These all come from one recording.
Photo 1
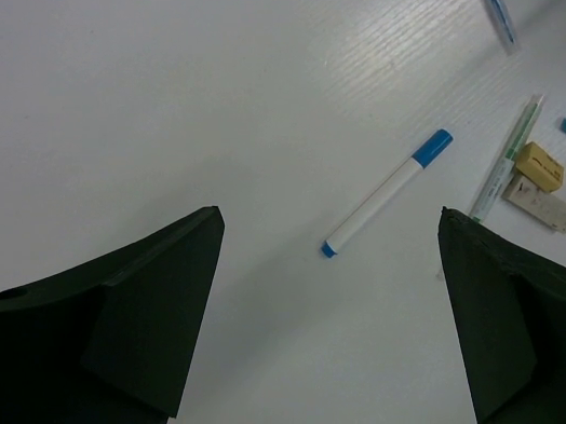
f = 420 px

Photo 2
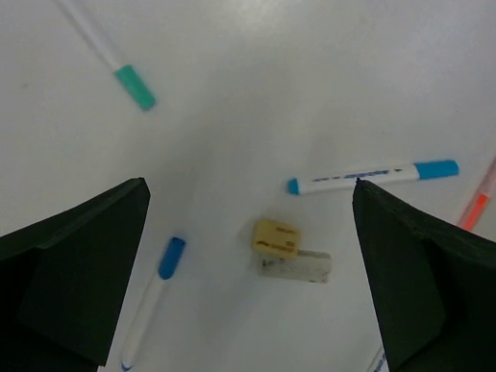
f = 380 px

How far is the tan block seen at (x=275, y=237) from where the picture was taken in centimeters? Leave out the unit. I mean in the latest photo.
26.8
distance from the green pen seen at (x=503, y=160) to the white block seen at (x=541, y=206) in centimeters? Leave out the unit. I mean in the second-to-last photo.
4.3
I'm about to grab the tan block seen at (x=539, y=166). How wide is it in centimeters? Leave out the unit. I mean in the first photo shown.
2.3
